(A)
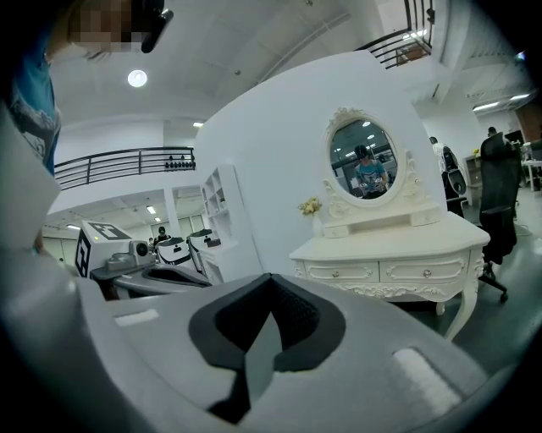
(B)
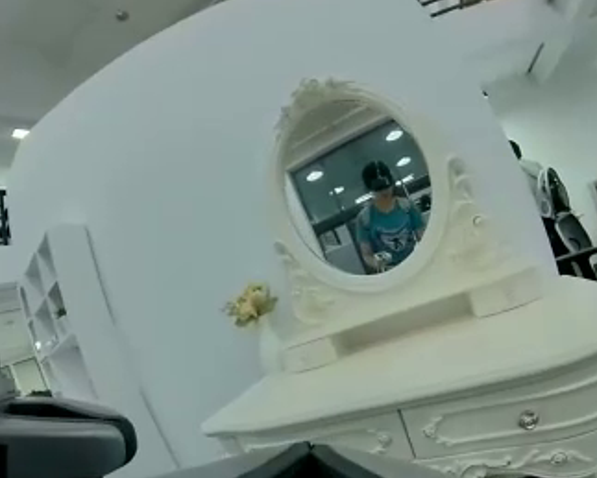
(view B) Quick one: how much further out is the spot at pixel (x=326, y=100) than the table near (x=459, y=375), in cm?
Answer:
approximately 50.4 centimetres
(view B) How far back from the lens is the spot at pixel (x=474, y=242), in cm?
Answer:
approximately 65.5 centimetres
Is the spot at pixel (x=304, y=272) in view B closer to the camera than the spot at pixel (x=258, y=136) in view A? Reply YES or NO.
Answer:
YES
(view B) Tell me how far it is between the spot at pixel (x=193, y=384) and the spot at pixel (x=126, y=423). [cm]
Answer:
approximately 120.1 centimetres
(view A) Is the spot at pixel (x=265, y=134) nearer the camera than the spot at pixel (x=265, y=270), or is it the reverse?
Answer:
the spot at pixel (x=265, y=134)
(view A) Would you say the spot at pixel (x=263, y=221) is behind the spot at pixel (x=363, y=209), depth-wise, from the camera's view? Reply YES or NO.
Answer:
YES
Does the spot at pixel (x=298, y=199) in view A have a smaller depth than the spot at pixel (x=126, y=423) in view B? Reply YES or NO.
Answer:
NO
